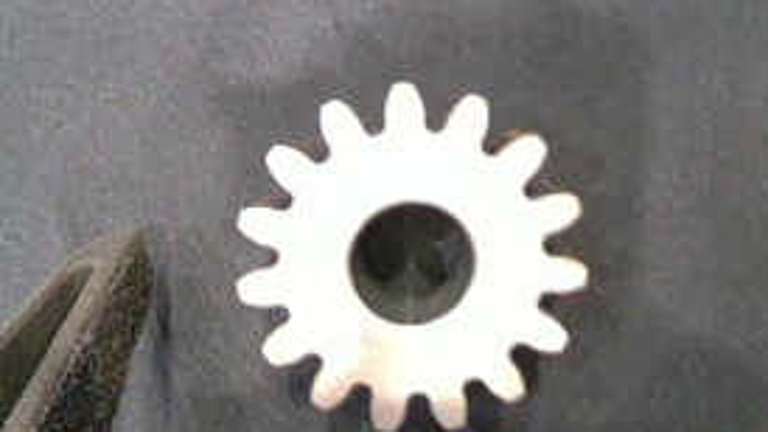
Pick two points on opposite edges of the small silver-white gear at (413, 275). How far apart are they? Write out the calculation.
Real span ≈ 3.7 cm
Opposite edges: (413, 88), (413, 394)
Span in pixels = 394 - 88 = 306 px
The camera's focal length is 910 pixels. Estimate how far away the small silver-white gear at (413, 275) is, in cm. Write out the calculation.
Depth = focal length · real span / span in pixels = 910 · 3.7 / 306 = 11.0 cm
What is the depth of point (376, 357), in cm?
11.4
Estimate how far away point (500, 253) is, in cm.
11.1
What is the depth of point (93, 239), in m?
0.135
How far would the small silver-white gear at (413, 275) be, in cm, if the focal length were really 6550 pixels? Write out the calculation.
Depth = focal length · real span / span in pixels = 6550 · 3.7 / 306 = 79.2 cm
